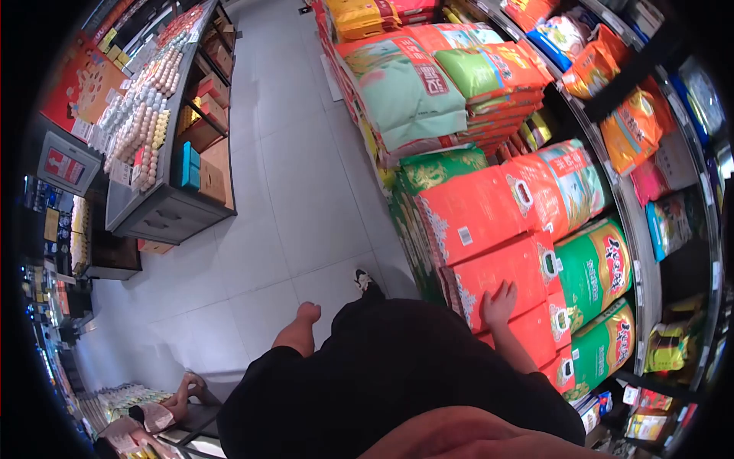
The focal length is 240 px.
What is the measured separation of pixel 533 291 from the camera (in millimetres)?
684

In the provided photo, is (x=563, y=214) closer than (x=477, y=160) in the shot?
Yes

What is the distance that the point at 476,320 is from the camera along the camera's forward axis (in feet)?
2.28

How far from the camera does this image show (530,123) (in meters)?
1.10

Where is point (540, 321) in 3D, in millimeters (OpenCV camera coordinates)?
(575, 324, 658)

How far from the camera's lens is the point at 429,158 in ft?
3.19

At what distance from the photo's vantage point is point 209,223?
1.63m

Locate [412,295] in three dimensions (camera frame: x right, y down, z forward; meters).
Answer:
(0.207, 0.417, 1.480)

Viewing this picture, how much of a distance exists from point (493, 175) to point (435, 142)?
14.80 inches

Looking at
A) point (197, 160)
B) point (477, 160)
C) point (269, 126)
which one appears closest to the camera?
point (477, 160)

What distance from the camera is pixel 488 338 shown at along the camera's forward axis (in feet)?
2.33

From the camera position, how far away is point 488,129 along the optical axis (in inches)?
40.15

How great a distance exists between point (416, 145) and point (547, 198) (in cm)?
60.7

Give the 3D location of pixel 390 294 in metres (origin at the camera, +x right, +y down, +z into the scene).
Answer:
(0.063, 0.400, 1.466)

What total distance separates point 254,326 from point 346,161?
1.48m

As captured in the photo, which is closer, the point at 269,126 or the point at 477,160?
the point at 477,160

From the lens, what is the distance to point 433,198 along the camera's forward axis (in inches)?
28.61

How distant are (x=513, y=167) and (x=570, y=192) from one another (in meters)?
0.28

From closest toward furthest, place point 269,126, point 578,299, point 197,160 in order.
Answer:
point 578,299, point 197,160, point 269,126

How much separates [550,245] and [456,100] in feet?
2.10

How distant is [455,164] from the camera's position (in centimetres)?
92.5

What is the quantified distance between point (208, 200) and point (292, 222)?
729 millimetres

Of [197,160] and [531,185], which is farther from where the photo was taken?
[197,160]
